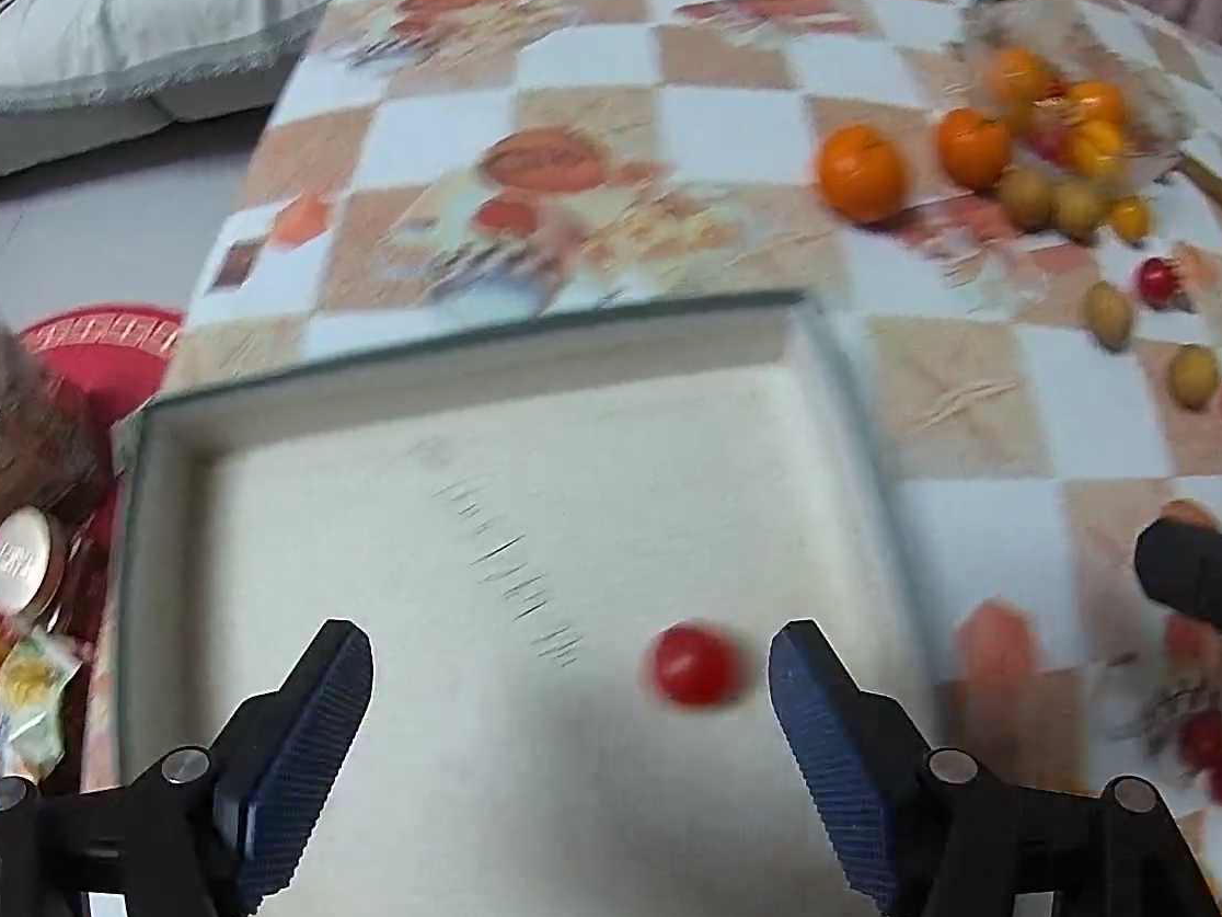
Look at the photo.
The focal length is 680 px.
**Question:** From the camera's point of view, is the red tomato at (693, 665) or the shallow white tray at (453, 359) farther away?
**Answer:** The shallow white tray

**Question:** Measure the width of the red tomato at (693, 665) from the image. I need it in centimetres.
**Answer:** 2.5 centimeters

